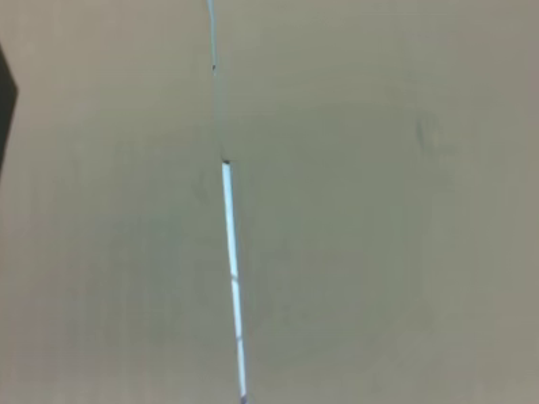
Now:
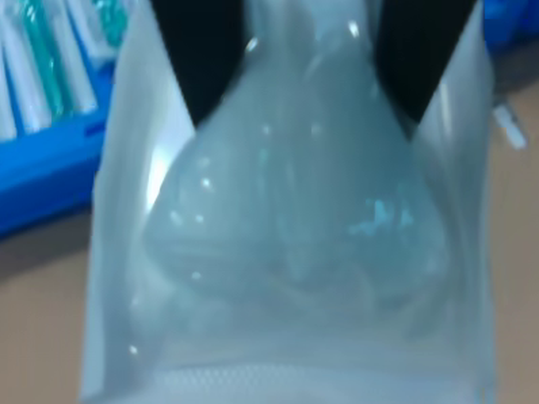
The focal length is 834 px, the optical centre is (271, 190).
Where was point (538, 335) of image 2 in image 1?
out of view
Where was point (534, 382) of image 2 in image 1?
[295, 14]
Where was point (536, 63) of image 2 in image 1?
out of view
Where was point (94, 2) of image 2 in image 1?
out of view
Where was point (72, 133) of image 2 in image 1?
out of view
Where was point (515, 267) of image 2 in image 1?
out of view
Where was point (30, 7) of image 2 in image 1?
out of view
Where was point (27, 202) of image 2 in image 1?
out of view
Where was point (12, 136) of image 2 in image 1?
out of view
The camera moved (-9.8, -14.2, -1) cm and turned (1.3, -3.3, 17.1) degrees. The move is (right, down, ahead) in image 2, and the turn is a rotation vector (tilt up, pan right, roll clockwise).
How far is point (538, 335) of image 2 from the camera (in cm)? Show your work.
Same point in image 1: out of view, so can't triangulate
Depth ≈ 35.1 cm
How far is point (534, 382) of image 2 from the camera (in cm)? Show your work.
Same point in image 1: (295, 14)
Lens distortion: small
With the camera's turn undone = (295, 14) rotated by (-1.3, 3.3, -17.1) degrees = (292, 27)
Shift in y = 27 − 382 = -355 px
Pixels from centre = 27 − 190 = -163 px
Depth = (focal length × move down − pixels from centre × move ahead) / shift = (834 × (-14.2) − (-163) × (-1)) / (-355) = (-11842.8 − 163) / (-355) = -12005.8 / (-355) = 33.8 cm
